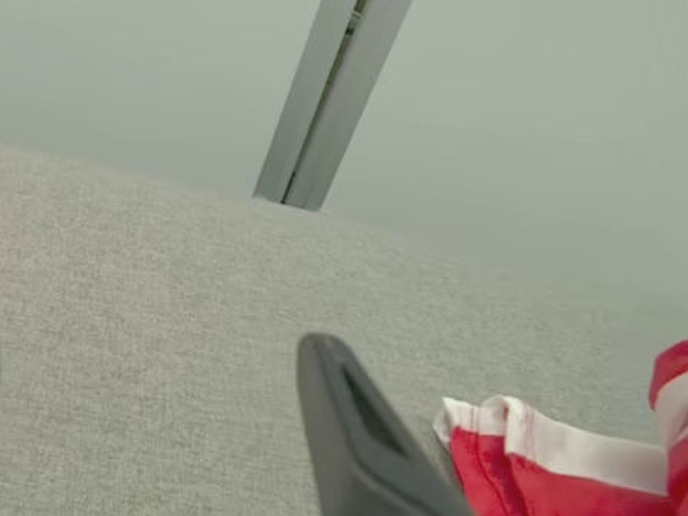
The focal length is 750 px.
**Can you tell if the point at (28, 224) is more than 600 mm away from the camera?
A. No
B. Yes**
A

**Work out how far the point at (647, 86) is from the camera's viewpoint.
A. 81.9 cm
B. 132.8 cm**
A

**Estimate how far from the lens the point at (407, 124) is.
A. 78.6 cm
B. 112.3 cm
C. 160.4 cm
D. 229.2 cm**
A

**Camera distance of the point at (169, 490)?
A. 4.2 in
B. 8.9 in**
B

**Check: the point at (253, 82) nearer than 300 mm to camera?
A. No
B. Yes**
A

